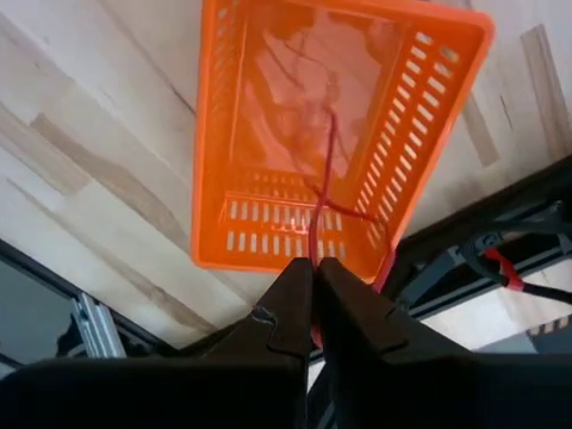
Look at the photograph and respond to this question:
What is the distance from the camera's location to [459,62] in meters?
0.16

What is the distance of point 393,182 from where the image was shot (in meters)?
0.22

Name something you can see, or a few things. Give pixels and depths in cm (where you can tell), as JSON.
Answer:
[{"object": "orange basket", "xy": [428, 109], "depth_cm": 18.7}, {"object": "orange-red band", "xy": [323, 198]}]

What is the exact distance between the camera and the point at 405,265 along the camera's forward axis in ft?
0.91

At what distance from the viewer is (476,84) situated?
0.723 ft

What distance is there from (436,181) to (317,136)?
90mm

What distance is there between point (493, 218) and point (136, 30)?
0.25m

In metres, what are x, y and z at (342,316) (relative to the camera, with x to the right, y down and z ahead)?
(0.011, 0.020, 0.077)

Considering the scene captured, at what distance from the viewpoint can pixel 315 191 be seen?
264 mm

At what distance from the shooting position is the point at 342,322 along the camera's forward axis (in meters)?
0.08

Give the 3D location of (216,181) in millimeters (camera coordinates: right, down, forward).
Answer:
(-40, -19, 221)

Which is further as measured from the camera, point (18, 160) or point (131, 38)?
point (18, 160)

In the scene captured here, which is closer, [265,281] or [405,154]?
[405,154]

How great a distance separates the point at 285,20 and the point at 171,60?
0.217 feet

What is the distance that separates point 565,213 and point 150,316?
1.108ft

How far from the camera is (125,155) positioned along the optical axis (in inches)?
9.79

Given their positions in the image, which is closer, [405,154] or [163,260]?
[405,154]

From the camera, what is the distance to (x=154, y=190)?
0.27 meters
